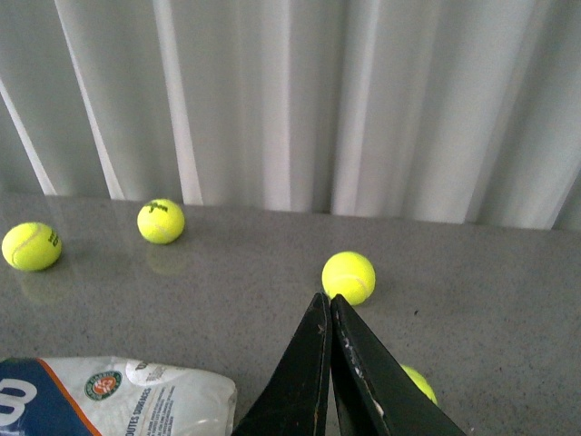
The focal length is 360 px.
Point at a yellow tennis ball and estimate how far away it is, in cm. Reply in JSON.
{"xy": [160, 218], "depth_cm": 54.3}
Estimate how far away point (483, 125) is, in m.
0.555
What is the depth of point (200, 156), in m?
0.621
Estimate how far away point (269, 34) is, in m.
0.517
